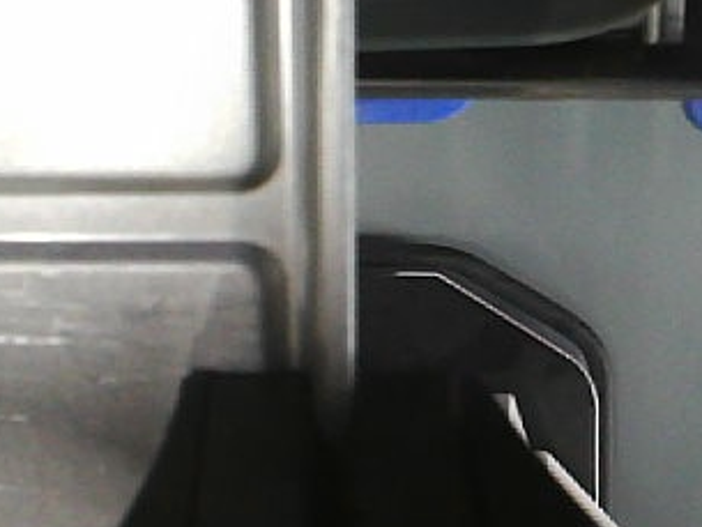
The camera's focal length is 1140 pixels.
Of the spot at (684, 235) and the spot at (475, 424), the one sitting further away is the spot at (684, 235).
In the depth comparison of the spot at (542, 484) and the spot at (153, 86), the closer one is the spot at (542, 484).
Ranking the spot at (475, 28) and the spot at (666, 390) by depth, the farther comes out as the spot at (666, 390).
